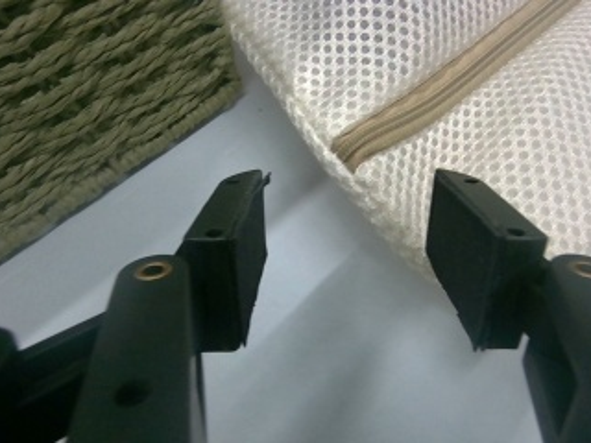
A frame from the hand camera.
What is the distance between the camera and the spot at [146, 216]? Around 14.6 cm.
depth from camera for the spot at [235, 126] 16.5 cm from the camera.
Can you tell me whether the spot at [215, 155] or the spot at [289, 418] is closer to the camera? The spot at [289, 418].
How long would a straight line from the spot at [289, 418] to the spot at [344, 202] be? About 7.3 cm, straight-line.
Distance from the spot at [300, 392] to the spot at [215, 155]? About 9.3 cm apart.
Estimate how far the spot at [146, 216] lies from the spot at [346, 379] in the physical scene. Roughly 8.8 cm.
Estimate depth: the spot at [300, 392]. It's 11.3 cm away.
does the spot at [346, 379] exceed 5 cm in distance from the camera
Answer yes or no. Yes.
